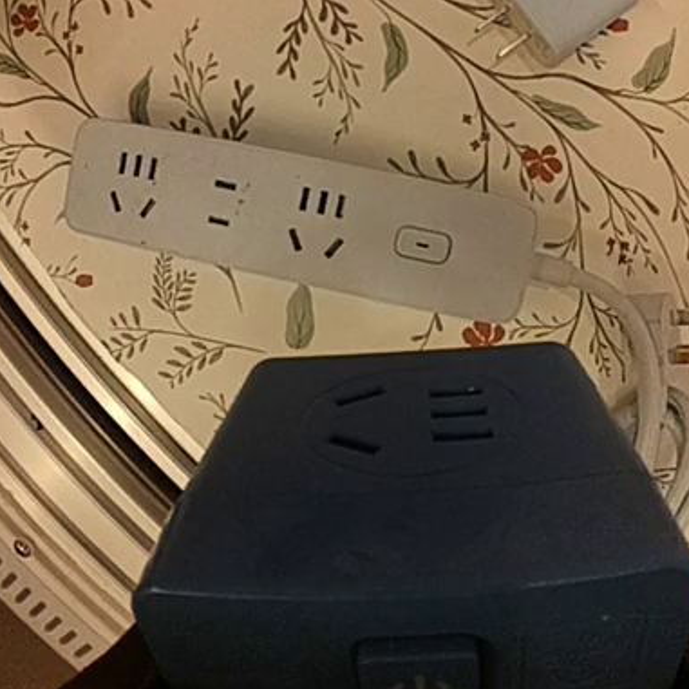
**Question:** Is the white power strip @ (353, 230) too wide for a 8 centimetres grip? Write 1 for yes and 0 for no.
**Answer:** 0

**Question:** To get to the dark blue socket cube @ (429, 521), does the white power strip need to travel up or down in the frame?
**Answer:** down

**Question:** Seen from the camera, does the dark blue socket cube @ (429, 521) have to move closer or farther to get over to the white power strip?
**Answer:** farther

